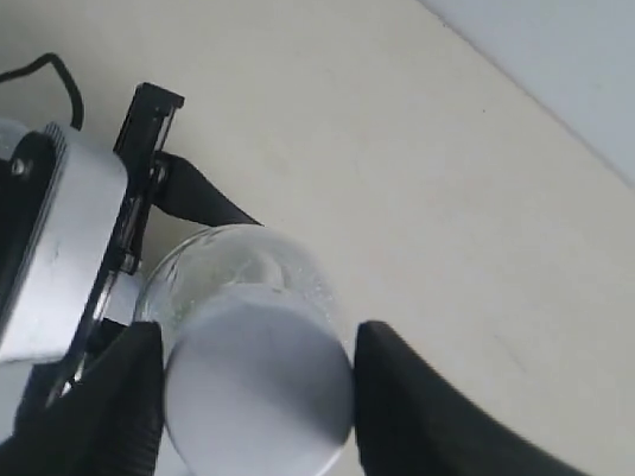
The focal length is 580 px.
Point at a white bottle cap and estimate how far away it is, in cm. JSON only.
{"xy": [274, 399], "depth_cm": 8.7}
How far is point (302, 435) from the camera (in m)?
0.077
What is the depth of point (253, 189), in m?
0.354
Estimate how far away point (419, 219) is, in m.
0.362
